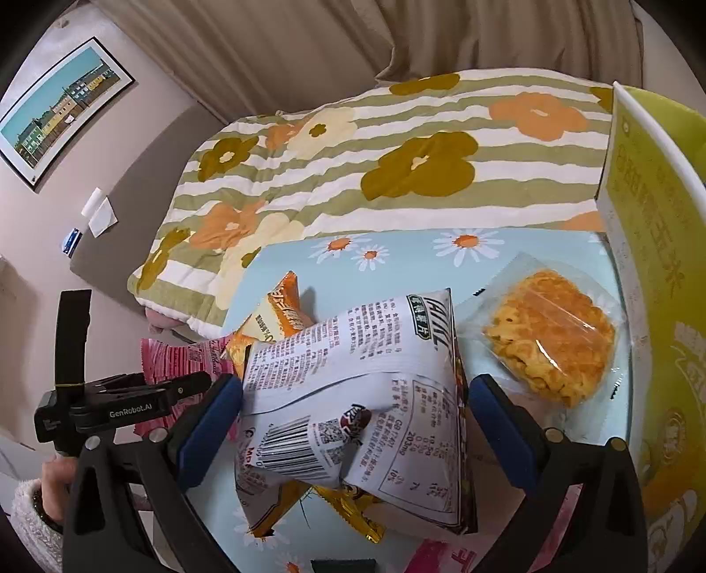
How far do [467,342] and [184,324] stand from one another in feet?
2.710

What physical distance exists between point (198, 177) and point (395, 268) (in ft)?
3.799

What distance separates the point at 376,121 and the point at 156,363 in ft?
2.950

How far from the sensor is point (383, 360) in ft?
0.322

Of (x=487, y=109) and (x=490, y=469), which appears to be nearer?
(x=490, y=469)

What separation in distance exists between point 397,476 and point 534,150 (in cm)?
67.7

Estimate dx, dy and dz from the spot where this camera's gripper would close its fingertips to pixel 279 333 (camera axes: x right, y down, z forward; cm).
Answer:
(-5.4, -1.1, 6.0)

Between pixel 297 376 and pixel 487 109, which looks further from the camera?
pixel 487 109

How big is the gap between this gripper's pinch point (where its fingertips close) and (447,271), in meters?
0.126

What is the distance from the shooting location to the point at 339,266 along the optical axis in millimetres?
262

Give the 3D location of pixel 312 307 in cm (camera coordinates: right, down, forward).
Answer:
(-3.8, 0.9, 25.6)

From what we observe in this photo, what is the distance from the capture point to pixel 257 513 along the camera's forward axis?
0.301ft

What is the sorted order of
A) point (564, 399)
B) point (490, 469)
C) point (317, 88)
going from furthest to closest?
1. point (317, 88)
2. point (490, 469)
3. point (564, 399)

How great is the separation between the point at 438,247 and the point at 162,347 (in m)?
0.275

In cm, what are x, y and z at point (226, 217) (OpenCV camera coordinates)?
(-41.1, -26.6, 78.3)

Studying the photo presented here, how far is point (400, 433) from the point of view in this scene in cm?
8.2

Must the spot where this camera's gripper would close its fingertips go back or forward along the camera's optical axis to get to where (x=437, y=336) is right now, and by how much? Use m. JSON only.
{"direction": "back", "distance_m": 0.022}

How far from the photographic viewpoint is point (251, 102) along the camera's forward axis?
117.1 centimetres

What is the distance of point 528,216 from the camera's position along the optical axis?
39.8 cm

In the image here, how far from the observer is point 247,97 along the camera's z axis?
3.716 ft

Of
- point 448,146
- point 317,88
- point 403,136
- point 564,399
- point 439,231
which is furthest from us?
point 317,88

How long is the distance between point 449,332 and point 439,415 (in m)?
0.041

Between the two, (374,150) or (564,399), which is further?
(374,150)

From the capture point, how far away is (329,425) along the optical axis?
0.083 m

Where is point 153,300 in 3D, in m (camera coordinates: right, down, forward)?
(-0.654, 0.007, 0.712)

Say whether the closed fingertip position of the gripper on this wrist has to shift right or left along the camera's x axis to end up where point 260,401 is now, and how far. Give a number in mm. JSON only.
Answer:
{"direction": "left", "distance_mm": 42}

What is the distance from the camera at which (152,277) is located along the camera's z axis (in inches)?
29.89
